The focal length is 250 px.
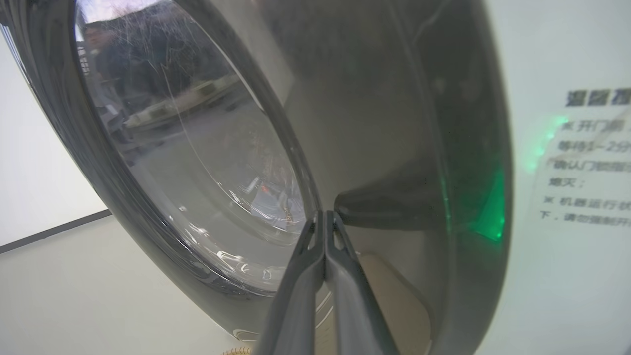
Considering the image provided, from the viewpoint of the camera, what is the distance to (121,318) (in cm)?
66.4

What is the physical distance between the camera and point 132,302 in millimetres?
695

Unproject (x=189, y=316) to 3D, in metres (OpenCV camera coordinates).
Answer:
(-0.329, 0.363, 0.625)

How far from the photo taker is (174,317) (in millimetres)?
634

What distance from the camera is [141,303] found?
0.689 metres

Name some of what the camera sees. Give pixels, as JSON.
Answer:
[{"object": "glossy black round door", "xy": [466, 123]}]

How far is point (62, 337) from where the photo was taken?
24.79 inches

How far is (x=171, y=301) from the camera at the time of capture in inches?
26.77

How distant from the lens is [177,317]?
63.2cm

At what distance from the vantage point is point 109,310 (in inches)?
27.07

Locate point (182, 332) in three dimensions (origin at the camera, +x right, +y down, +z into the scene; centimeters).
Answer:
(-32.8, 38.3, 59.1)
